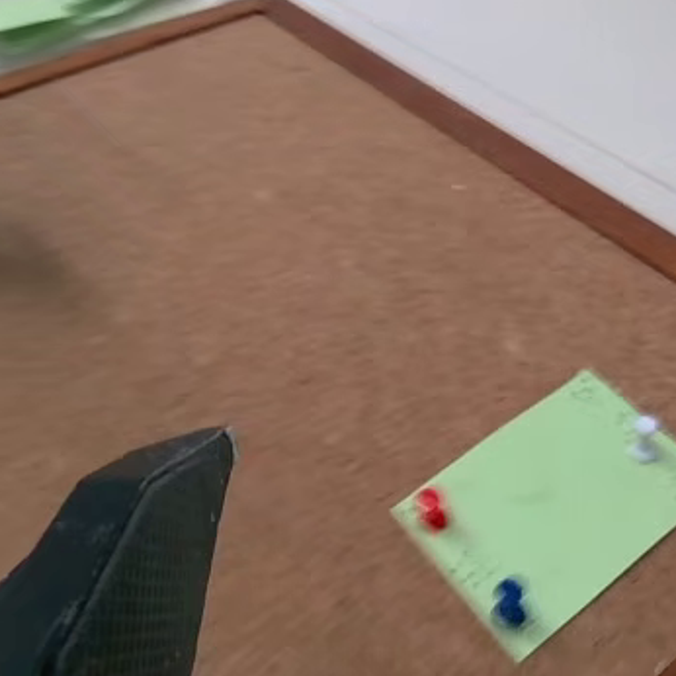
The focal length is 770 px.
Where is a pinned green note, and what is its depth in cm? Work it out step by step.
Location: (563, 503)
Opposite edges: (453, 588), (655, 418)
Size in pixels = √((655 − 453)² + (588 − 418)²) = 264 px
True size ≈ 7.0 cm
Distance from the camera = focal length × true size ÷ size in pixels = 770 × 7.0 ÷ 264 = 20.4 cm
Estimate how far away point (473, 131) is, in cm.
32.0
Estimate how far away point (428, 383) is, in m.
0.229
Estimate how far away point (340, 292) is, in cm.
25.6
